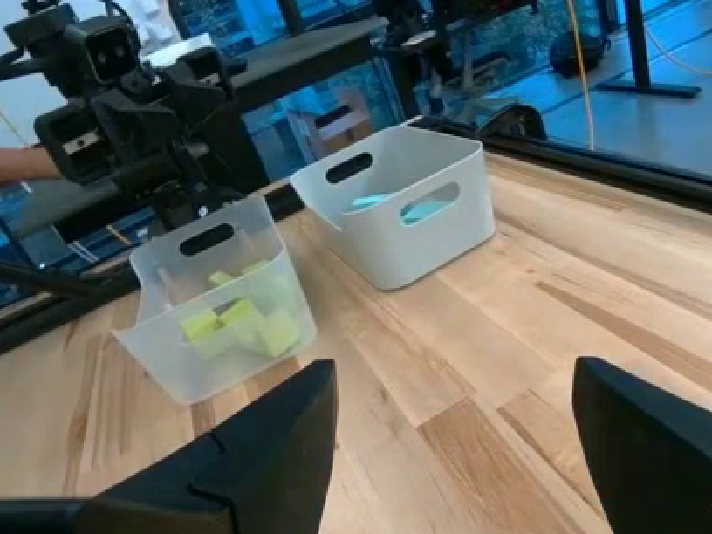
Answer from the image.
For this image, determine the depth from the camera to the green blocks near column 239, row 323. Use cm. About 43.2 cm
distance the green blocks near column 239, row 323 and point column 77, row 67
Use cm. About 29.5 cm
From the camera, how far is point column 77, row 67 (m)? About 0.538 m
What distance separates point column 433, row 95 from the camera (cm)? About 337.8 cm
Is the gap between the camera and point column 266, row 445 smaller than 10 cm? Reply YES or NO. YES
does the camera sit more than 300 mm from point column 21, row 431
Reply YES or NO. YES
